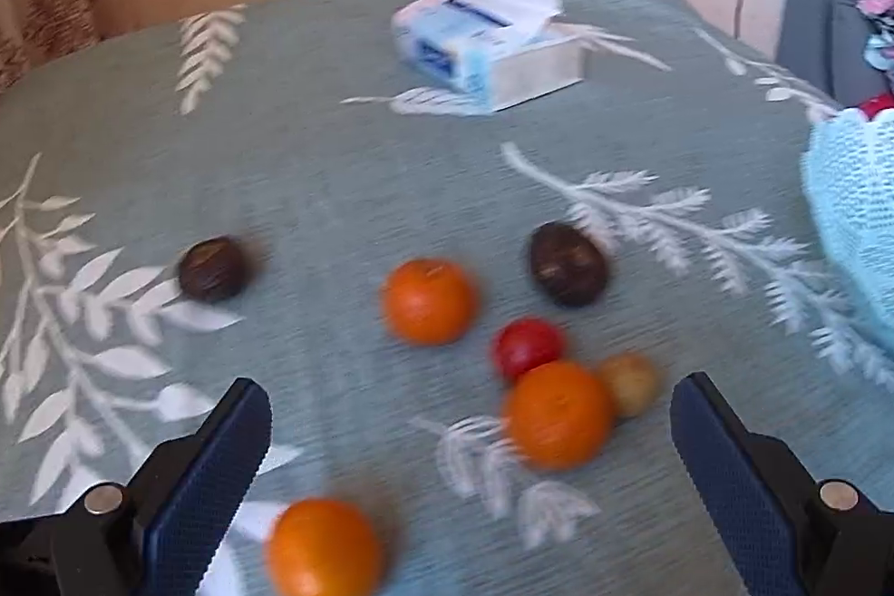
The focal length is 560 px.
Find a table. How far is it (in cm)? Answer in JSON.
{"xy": [314, 175], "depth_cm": 32.9}
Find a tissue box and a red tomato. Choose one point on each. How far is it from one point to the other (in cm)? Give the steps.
Tissue box: at (486, 50), depth ≈ 36.2 cm
Red tomato: at (527, 345), depth ≈ 21.4 cm
Gap in the image plane ≈ 16.6 cm
Depth gap = 36.2 - 21.4 = 14.8 cm
Distance = √(gap in the image plane² + depth gap²) = √(16.6² + 14.8²) = 22.2 cm
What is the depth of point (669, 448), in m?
0.199
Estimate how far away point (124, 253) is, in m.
0.276
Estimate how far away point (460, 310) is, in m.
0.230
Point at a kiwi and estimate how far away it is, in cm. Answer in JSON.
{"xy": [628, 381], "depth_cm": 20.0}
